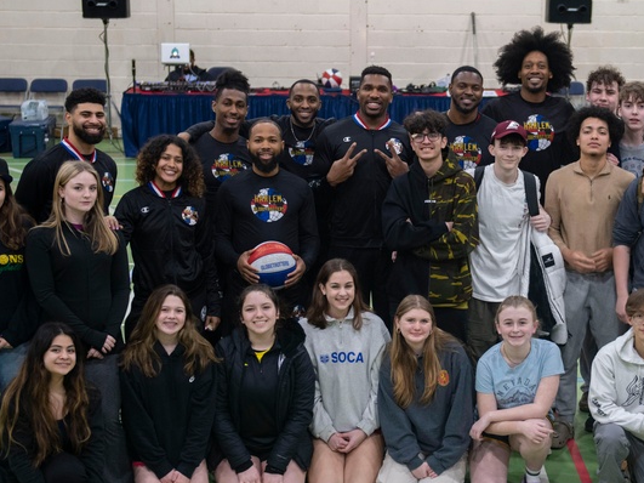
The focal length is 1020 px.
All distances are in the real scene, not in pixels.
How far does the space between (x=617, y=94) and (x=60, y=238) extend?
3.42 meters

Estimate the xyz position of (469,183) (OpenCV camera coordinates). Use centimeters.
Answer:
(79, -31, 544)

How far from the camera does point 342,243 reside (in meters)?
6.11

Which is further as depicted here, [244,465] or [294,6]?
[294,6]

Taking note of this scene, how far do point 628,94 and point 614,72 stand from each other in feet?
1.65

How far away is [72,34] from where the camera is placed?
16.4 meters

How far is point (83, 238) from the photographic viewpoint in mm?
4915

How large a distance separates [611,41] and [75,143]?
12205 mm

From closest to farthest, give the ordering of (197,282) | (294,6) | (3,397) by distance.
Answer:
(3,397) < (197,282) < (294,6)

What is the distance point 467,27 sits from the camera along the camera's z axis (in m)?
15.9

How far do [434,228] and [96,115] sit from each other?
1.85m

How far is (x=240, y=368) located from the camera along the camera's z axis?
509 centimetres

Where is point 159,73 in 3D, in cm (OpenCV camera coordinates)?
(-254, -264, 1633)

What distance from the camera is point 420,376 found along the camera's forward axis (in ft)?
16.9

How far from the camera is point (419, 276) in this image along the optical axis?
555 centimetres

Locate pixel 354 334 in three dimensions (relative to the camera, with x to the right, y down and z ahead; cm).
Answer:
(17, 48, 530)

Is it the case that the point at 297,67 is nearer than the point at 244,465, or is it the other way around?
the point at 244,465

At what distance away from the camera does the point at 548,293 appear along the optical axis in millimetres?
5474

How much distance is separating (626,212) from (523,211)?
554 mm

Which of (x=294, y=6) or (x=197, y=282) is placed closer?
(x=197, y=282)

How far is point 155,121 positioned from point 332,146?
871 cm

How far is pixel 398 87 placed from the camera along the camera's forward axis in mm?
15707

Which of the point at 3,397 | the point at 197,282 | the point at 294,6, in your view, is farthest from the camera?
the point at 294,6
